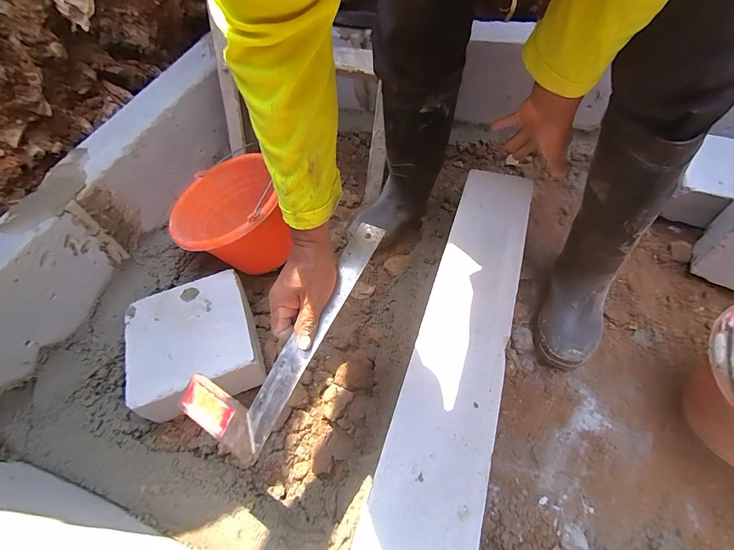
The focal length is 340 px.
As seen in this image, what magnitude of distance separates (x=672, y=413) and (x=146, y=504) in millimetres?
792

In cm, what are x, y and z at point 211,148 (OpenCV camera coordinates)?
(-39.0, -31.5, 86.0)

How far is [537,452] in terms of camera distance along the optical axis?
52.2 cm

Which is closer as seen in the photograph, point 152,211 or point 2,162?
point 2,162

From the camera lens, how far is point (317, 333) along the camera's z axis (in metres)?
0.395

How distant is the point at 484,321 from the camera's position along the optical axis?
405mm

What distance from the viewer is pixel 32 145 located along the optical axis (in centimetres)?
62.5

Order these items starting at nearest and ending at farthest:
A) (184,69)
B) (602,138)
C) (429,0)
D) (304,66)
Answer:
(304,66) → (429,0) → (602,138) → (184,69)

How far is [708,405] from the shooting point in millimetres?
522

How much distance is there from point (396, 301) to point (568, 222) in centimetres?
42.8

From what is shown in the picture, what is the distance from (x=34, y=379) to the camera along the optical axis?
0.568m

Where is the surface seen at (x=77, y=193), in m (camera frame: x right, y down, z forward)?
(-0.497, -0.140, 0.590)

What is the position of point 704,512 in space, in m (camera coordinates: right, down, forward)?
(0.466, 0.329, 0.475)

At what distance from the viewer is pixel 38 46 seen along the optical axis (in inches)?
23.54

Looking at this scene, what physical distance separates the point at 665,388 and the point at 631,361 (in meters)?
0.058

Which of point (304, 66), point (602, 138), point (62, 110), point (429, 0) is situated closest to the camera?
point (304, 66)

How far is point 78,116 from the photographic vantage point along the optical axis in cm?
69.5

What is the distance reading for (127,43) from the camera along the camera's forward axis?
0.769m

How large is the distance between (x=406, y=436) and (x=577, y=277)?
0.420 m

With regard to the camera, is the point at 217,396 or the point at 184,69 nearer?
the point at 217,396

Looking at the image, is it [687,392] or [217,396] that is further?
[687,392]

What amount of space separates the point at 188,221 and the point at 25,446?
0.442 metres

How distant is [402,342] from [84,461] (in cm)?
52.5
